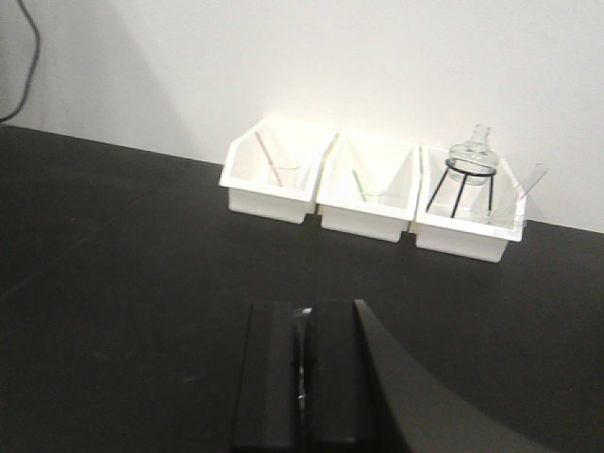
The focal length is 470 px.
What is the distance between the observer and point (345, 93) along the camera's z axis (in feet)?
2.799

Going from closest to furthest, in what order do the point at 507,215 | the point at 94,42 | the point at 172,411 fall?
the point at 172,411 < the point at 507,215 < the point at 94,42

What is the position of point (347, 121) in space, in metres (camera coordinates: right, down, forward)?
(0.085, -0.171, 0.872)

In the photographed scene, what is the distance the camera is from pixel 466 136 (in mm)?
841

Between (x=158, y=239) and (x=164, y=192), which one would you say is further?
(x=164, y=192)

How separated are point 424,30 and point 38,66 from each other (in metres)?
0.760

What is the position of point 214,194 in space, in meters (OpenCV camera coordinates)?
(-0.154, -0.031, 0.817)

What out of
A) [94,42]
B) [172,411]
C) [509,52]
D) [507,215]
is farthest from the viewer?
[94,42]

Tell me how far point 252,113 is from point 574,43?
22.01 inches

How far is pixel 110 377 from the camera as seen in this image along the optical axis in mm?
427

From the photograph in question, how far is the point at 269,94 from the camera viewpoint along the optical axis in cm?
88.2

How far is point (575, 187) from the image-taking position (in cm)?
83.7

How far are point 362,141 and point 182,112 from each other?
1.191 feet

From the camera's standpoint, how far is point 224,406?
1.361ft

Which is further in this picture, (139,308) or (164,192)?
(164,192)

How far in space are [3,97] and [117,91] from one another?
270mm

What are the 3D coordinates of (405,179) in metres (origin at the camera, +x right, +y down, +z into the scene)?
(0.174, -0.056, 0.791)

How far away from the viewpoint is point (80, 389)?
1.354 ft

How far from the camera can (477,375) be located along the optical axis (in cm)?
49.2

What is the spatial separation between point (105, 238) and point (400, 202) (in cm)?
45.4

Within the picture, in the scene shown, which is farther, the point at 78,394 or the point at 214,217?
the point at 214,217

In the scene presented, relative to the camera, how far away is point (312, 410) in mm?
82

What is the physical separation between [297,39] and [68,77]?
48.2 centimetres
